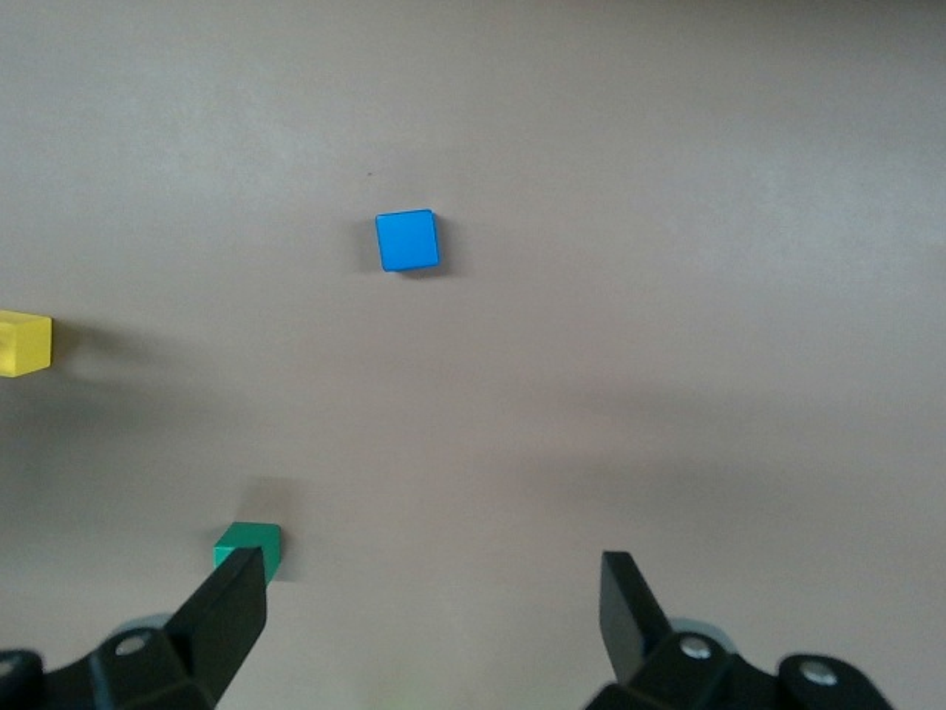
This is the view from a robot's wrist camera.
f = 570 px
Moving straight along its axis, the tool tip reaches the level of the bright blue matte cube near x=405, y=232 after 353 mm.
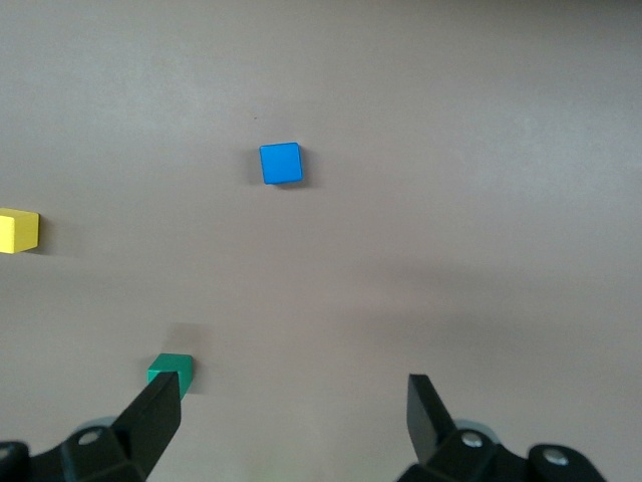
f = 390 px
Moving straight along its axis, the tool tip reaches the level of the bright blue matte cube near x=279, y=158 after 354 mm.
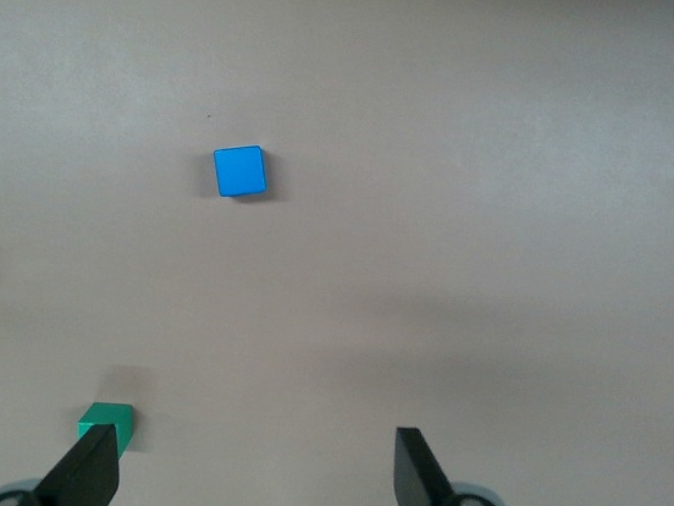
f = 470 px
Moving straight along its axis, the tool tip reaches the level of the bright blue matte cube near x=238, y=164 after 355 mm.
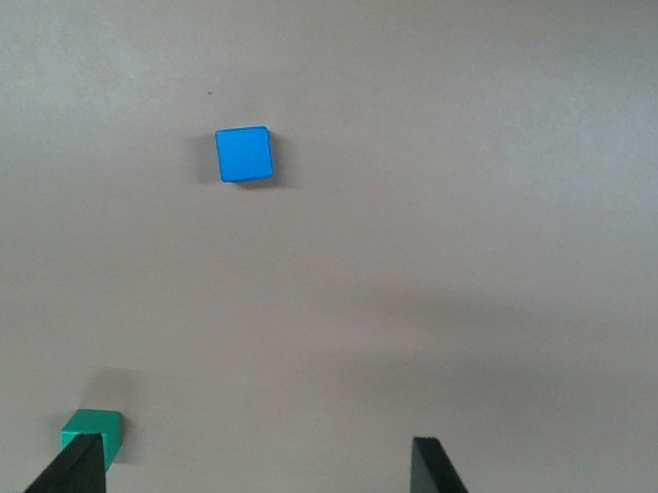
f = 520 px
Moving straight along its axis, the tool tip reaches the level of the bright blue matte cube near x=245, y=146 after 356 mm.
